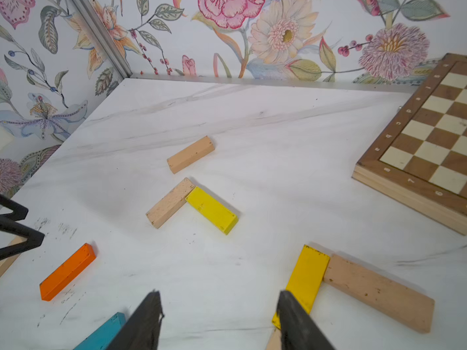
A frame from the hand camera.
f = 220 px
**How far must I push the gripper forward so the fingertips line up with the beige block at (x=377, y=293), in cm?**
8.9 centimetres

**Robot, is the yellow stem at (x=307, y=281) under 34 centimetres from your finger tips?**
yes

**sideways offset the beige block at (x=377, y=293) vs gripper
Report lengths in cm.**
15.9 centimetres to the right

